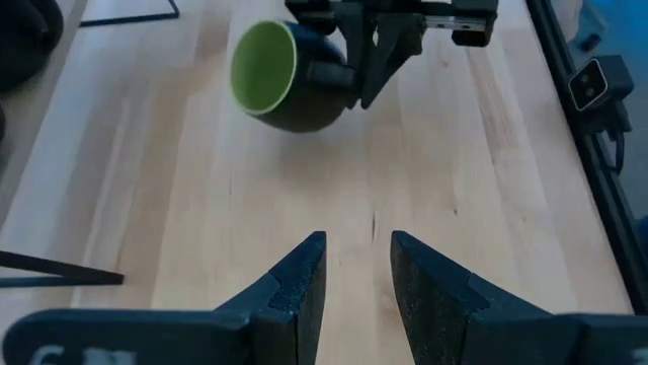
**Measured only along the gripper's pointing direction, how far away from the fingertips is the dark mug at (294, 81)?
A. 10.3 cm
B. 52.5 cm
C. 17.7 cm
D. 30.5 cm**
C

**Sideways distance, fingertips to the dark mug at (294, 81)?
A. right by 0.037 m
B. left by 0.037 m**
B

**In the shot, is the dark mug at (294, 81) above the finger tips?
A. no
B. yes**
B

